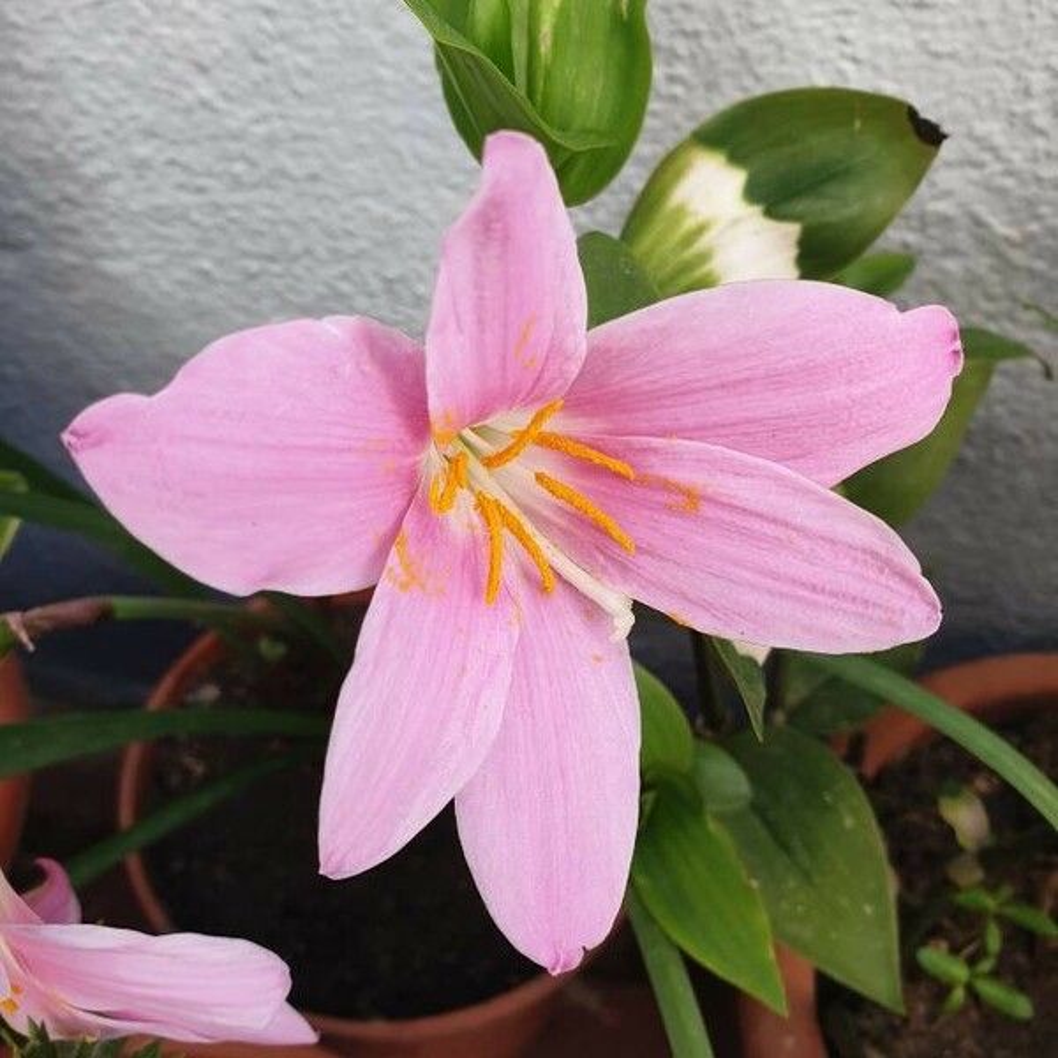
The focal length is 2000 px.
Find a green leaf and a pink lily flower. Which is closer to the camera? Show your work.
Green leaf: at (778, 187), depth ≈ 24.4 cm
Pink lily flower: at (531, 521), depth ≈ 21.3 cm
Compare the depths: 21.3 < 24.4
Closer: pink lily flower
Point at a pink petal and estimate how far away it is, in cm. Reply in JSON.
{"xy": [741, 547], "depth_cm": 20.2}
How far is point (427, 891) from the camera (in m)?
0.312
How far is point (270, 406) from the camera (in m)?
0.183
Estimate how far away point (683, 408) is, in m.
0.199
